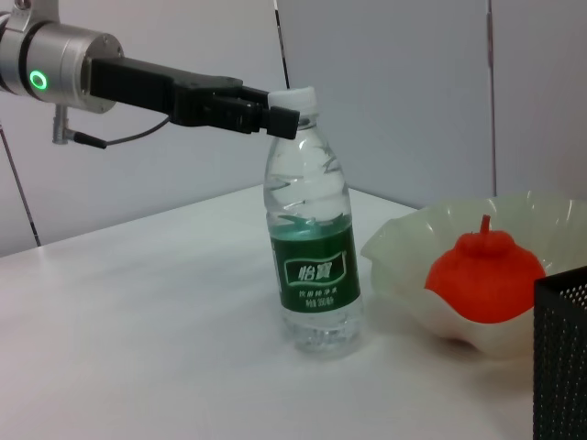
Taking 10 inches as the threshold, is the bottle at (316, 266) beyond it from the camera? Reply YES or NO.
YES

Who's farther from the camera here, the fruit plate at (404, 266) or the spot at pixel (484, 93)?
The spot at pixel (484, 93) sits farther back.

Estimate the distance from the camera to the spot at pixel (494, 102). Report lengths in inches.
The depth is 20.8 inches.

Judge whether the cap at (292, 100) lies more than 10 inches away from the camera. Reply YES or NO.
YES

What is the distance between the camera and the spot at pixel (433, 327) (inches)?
15.2 inches, roughly.

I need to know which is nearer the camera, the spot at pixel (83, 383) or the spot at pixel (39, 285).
The closer one is the spot at pixel (83, 383).

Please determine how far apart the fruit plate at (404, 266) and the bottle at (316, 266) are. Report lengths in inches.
My estimate is 4.3 inches.

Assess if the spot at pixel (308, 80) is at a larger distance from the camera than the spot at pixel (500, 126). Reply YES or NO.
YES

